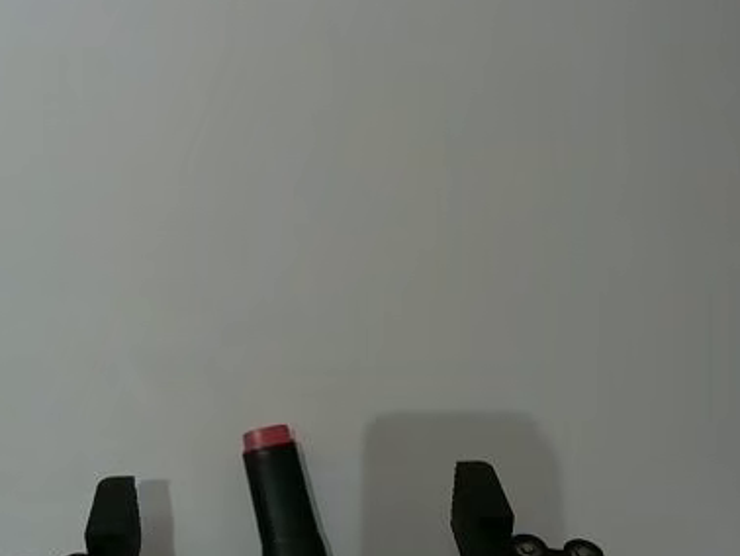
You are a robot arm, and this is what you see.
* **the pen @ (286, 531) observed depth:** 18.3 cm.
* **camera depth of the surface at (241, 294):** 22.6 cm.
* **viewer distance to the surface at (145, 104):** 23.8 cm.
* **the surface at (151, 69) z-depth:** 24.2 cm.
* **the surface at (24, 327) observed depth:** 20.7 cm.
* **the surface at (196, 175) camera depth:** 23.5 cm.
